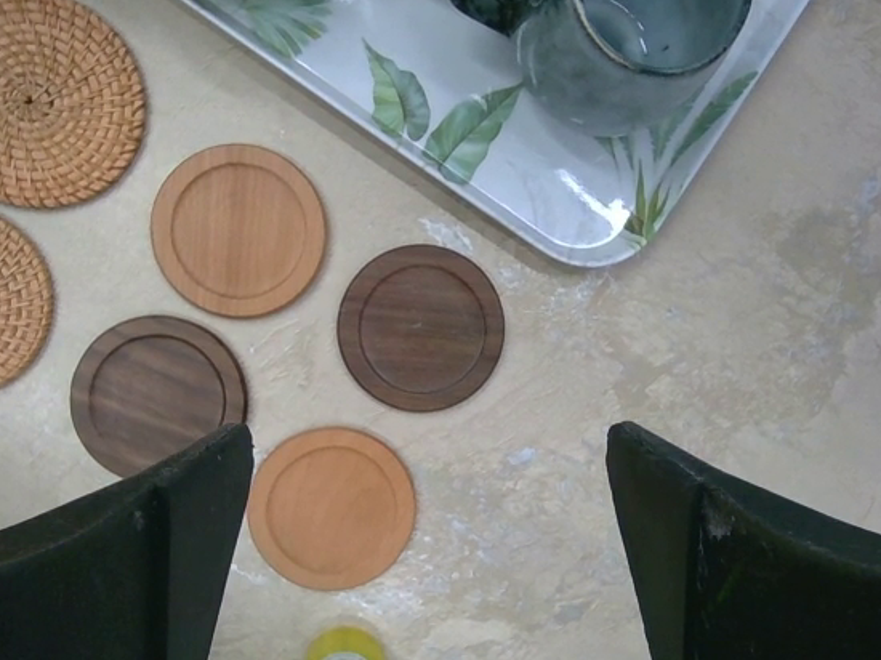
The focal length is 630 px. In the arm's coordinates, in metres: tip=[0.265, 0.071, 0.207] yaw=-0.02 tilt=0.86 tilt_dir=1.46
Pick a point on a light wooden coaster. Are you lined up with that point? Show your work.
Light wooden coaster: pixel (239, 221)
Going straight down, the gripper lands at: (396, 384)
Gap right in the picture: about -0.082 m
Gap up in the picture: about 0.086 m
Picture right, in the arm's axes = (cos(yaw), sin(yaw)) = (cos(-0.02), sin(-0.02)) = (1.000, -0.020)
Picture up, in the arm's axes = (-sin(yaw), cos(yaw)) = (0.020, 1.000)
Move = gap right * picture right + gap up * picture up = -0.082 * (1.000, -0.020) + 0.086 * (0.020, 1.000) = (-0.080, 0.088) m
Target = tip + move = (0.265, 0.071) + (-0.080, 0.088) = (0.185, 0.159) m
Length of the move = sqrt((-0.080)^2 + 0.088^2) = 0.119 m
Lined up (within 0.02 m)? 0.119 >= 0.02, so no
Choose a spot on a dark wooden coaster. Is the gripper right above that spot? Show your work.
Dark wooden coaster: pixel (157, 383)
Going straight down, the gripper lands at: (396, 384)
Gap right in the picture: about -0.126 m
Gap up in the picture: about 0.002 m
Picture right, in the arm's axes = (cos(yaw), sin(yaw)) = (cos(-0.02), sin(-0.02)) = (1.000, -0.020)
Picture up, in the arm's axes = (-sin(yaw), cos(yaw)) = (0.020, 1.000)
Move = gap right * picture right + gap up * picture up = -0.126 * (1.000, -0.020) + 0.002 * (0.020, 1.000) = (-0.126, 0.005) m
Target = tip + move = (0.265, 0.071) + (-0.126, 0.005) = (0.139, 0.076) m
Length of the move = sqrt((-0.126)^2 + 0.005^2) = 0.126 m
Lined up (within 0.02 m)? 0.126 >= 0.02, so no
